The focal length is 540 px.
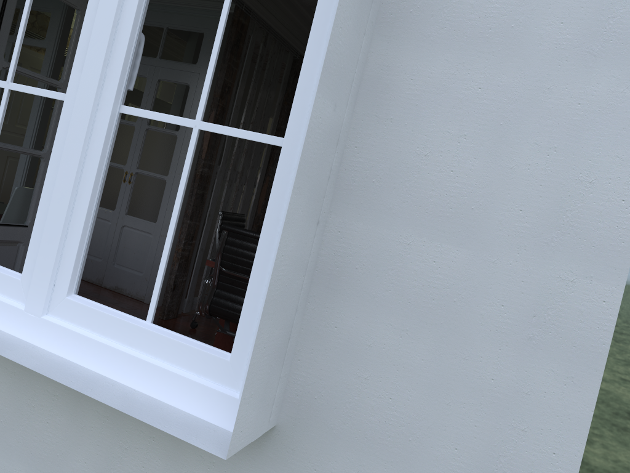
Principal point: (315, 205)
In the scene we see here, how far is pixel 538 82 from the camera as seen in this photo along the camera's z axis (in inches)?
50.1

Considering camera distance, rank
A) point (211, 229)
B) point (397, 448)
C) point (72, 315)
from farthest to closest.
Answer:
1. point (211, 229)
2. point (72, 315)
3. point (397, 448)

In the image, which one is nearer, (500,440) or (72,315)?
(500,440)

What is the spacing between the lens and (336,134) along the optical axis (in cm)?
135

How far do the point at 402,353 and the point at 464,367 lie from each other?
15 centimetres

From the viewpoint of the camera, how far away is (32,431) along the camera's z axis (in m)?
1.72

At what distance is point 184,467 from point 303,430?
38cm

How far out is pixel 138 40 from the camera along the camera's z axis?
5.20ft

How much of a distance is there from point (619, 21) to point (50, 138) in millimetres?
3086

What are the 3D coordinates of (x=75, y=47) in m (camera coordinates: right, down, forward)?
(-1.45, -0.96, 3.31)

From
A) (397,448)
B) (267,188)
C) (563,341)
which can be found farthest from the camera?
(267,188)

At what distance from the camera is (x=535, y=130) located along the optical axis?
1.27 meters

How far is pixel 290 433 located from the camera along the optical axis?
4.64ft

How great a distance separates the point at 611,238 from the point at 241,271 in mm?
2420

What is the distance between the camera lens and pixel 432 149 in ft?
4.42

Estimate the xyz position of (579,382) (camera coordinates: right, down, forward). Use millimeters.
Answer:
(579, 386, 1191)

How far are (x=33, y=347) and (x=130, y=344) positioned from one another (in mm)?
317

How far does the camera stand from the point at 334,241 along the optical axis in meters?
1.42

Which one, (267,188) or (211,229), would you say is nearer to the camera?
(267,188)

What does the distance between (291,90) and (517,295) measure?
15.9 feet

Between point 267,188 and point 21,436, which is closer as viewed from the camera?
point 21,436

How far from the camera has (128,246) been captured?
518cm

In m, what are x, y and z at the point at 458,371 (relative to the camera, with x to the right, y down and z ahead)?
(0.34, 0.39, 1.28)
